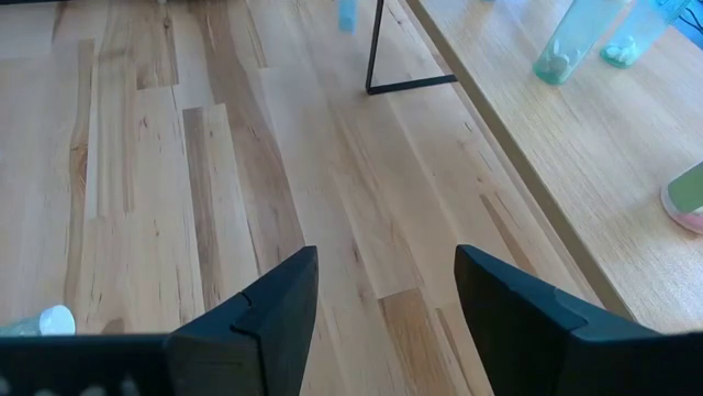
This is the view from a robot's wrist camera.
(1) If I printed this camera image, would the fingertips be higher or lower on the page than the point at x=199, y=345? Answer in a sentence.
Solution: In the camera image, the fingertips appear higher than the point at x=199, y=345.
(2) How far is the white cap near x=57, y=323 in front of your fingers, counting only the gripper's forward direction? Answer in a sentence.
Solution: Along the gripper's pointing direction, the white cap near x=57, y=323 lies ahead of the fingertips by 0.100 meters.
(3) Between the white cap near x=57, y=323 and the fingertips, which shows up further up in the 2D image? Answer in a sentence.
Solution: The fingertips are further up in the 2D image.
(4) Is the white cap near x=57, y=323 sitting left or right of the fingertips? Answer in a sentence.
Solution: With the gripper as reference, the white cap near x=57, y=323 sits to the left.
